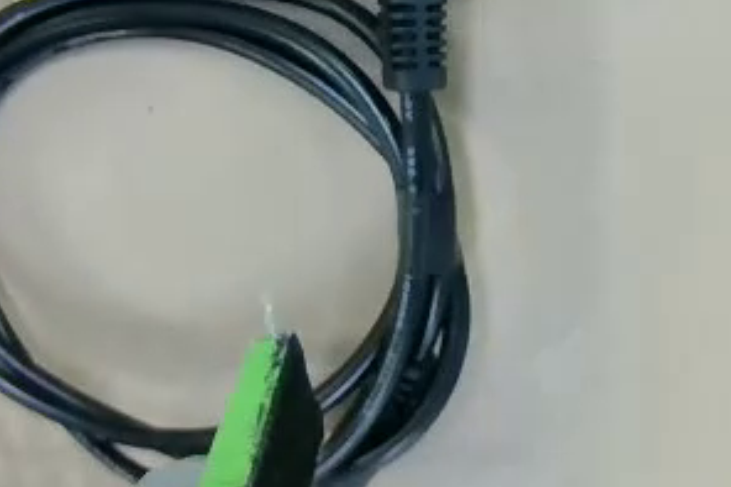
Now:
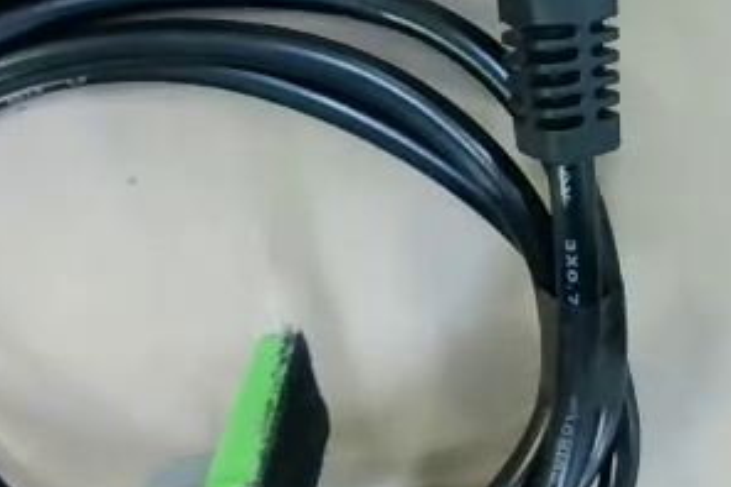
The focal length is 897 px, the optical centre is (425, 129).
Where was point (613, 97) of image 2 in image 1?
[441, 54]
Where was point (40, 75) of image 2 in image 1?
[92, 28]
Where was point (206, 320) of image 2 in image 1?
[184, 215]
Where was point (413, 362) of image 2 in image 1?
[326, 260]
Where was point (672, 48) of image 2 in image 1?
[513, 43]
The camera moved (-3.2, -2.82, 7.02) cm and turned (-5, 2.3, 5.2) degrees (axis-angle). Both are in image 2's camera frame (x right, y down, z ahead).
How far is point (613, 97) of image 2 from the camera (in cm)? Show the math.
In image 1: (441, 54)
Lens distortion: small
With the camera's turn undone = (441, 54) rotated by (5, -2.3, -5.2) degrees = (394, -25)
Disparity in x = 394 - 613 = -219 px
Pixels from centre = 394 - 425 = -31 px
Depth = (focal length · move right - pixels from centre · move ahead) / disparity = (897 · (-3.2) - (-31) · 7.02) / (-219) = (-2870.4 - (-217.62)) / (-219) = -2652.78 / (-219) = 12.1 cm
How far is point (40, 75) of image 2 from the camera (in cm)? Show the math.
In image 1: (92, 28)
Lens distortion: too large to triangulate
Estimated depth ≈ 14.4 cm
